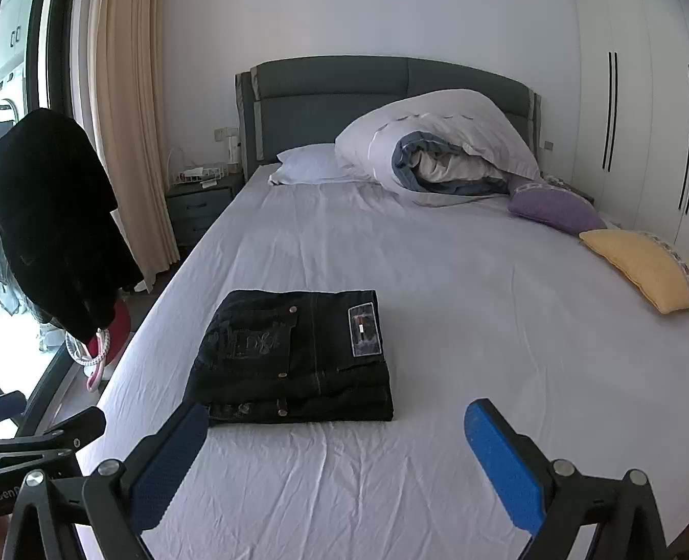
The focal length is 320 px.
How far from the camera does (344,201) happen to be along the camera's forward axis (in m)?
1.131

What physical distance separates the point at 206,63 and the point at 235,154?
72.0 cm

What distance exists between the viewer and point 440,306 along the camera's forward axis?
55.3 centimetres

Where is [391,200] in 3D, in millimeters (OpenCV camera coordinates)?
(177, -300, 1149)

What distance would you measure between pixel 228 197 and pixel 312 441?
1717 mm

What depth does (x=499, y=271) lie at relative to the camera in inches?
26.58

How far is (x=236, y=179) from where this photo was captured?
1.820 m

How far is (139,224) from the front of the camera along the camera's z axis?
150.1 cm

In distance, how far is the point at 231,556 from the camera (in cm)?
18.9

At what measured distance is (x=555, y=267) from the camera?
0.700 meters

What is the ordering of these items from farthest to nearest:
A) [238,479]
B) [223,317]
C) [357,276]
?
[357,276], [223,317], [238,479]

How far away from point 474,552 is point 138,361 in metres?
0.534

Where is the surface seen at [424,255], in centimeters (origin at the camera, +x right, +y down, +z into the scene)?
(19.1, -6.0, 73.9)

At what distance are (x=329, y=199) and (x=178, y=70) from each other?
5.264 ft

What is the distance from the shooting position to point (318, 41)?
1.618 m

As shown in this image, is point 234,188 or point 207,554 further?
point 234,188

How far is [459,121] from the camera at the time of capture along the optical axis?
1.148 metres

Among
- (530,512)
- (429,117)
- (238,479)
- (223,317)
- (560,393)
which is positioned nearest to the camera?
(530,512)

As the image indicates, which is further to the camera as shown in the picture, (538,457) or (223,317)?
(223,317)

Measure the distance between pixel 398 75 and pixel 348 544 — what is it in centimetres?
219.7

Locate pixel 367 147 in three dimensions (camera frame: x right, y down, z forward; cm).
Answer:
(9.4, -52.6, 117.1)

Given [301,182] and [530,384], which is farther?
[301,182]

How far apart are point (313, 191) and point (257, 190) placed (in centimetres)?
27.5
